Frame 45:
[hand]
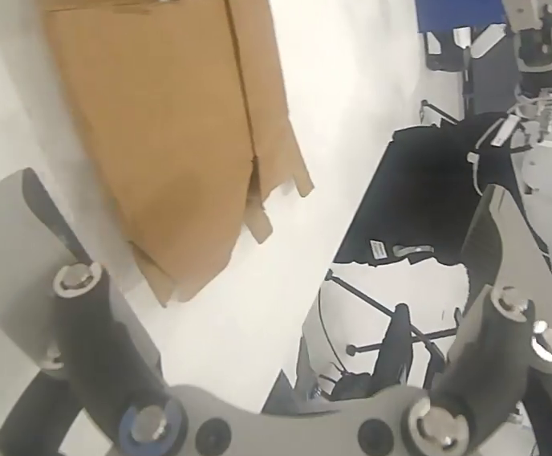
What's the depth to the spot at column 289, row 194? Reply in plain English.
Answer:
I'd estimate 11.2 inches.
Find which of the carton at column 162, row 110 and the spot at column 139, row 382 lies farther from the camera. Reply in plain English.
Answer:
The farther one is the carton at column 162, row 110.
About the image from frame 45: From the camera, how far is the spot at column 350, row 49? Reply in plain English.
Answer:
Approximately 13.6 inches.
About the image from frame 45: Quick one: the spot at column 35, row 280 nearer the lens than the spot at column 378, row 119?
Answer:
yes
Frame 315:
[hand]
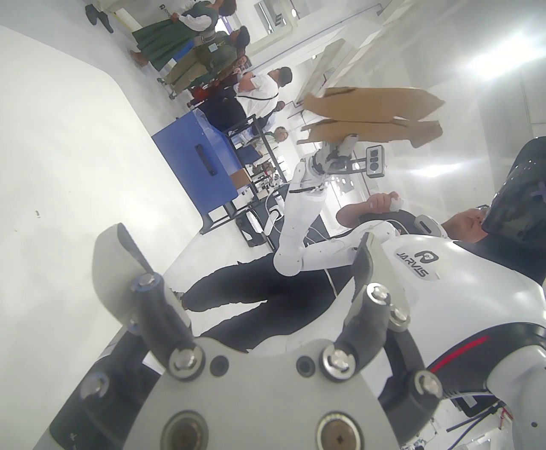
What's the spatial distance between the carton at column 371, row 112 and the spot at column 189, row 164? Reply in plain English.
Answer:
Close to 30.7 inches.
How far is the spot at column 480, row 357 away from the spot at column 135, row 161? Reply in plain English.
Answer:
About 32.4 inches.
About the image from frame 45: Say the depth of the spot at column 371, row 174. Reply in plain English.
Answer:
Roughly 16.6 inches from the viewpoint.
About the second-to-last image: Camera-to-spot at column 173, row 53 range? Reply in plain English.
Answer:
Roughly 5.9 inches.
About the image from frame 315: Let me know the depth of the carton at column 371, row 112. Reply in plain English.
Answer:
The carton at column 371, row 112 sits about 10.7 inches away.
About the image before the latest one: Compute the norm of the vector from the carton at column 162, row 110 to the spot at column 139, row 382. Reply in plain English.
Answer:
Looks like 4.3 inches.
